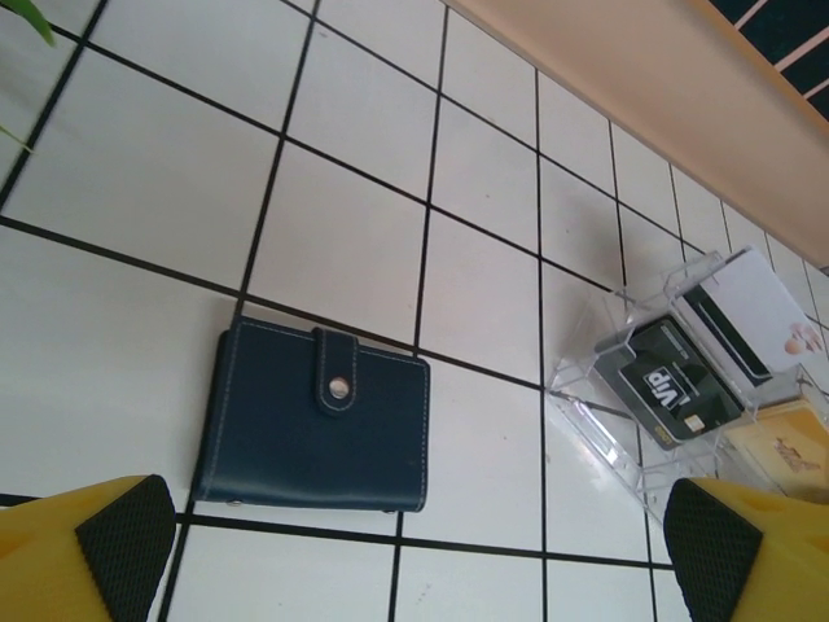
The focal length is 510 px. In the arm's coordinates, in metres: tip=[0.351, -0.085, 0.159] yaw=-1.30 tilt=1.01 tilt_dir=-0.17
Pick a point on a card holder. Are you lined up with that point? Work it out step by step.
Card holder: pixel (311, 433)
Spot straight below the gripper: (211, 518)
Offset right in the image: about 0.033 m
Offset up in the image: about 0.036 m
Image right, in the arm's axes = (cos(yaw), sin(yaw)) = (cos(-1.30), sin(-1.30)) = (0.267, -0.964)
Image up, in the arm's axes = (-sin(yaw), cos(yaw)) = (0.964, 0.267)
Move = offset right * image right + offset up * image up = 0.033 * (0.267, -0.964) + 0.036 * (0.964, 0.267) = (0.044, -0.022) m
Target = tip + move = (0.351, -0.085) + (0.044, -0.022) = (0.395, -0.107) m
Length of the move = sqrt(0.044^2 + (-0.022)^2) = 0.049 m
Lined up (within 0.02 m)? 0.049 >= 0.02, so no
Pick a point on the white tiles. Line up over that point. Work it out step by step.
White tiles: pixel (130, 169)
Spot straight below the gripper: (211, 518)
Offset right in the image: about -0.060 m
Offset up in the image: about 0.149 m
Image right, in the arm's axes = (cos(yaw), sin(yaw)) = (cos(-1.30), sin(-1.30)) = (0.267, -0.964)
Image up, in the arm's axes = (-sin(yaw), cos(yaw)) = (0.964, 0.267)
Move = offset right * image right + offset up * image up = -0.060 * (0.267, -0.964) + 0.149 * (0.964, 0.267) = (0.128, 0.098) m
Target = tip + move = (0.351, -0.085) + (0.128, 0.098) = (0.479, 0.013) m
Length of the move = sqrt(0.128^2 + 0.098^2) = 0.161 m
Lined up before the move (within 0.02 m)? 0.161 >= 0.02, so no
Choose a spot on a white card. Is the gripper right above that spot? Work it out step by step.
White card: pixel (751, 305)
Spot straight below the gripper: (211, 518)
Offset right in the image: about 0.303 m
Offset up in the image: about 0.134 m
Image right, in the arm's axes = (cos(yaw), sin(yaw)) = (cos(-1.30), sin(-1.30)) = (0.267, -0.964)
Image up, in the arm's axes = (-sin(yaw), cos(yaw)) = (0.964, 0.267)
Move = offset right * image right + offset up * image up = 0.303 * (0.267, -0.964) + 0.134 * (0.964, 0.267) = (0.210, -0.256) m
Target = tip + move = (0.351, -0.085) + (0.210, -0.256) = (0.561, -0.341) m
Length of the move = sqrt(0.210^2 + (-0.256)^2) = 0.331 m
Lined up (within 0.02 m)? 0.331 >= 0.02, so no
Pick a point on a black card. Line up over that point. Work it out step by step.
Black card: pixel (667, 389)
Spot straight below the gripper: (211, 518)
Offset right in the image: about 0.276 m
Offset up in the image: about 0.084 m
Image right, in the arm's axes = (cos(yaw), sin(yaw)) = (cos(-1.30), sin(-1.30)) = (0.267, -0.964)
Image up, in the arm's axes = (-sin(yaw), cos(yaw)) = (0.964, 0.267)
Move = offset right * image right + offset up * image up = 0.276 * (0.267, -0.964) + 0.084 * (0.964, 0.267) = (0.155, -0.244) m
Target = tip + move = (0.351, -0.085) + (0.155, -0.244) = (0.506, -0.329) m
Length of the move = sqrt(0.155^2 + (-0.244)^2) = 0.289 m
Lined up before the move (within 0.02 m)? 0.289 >= 0.02, so no
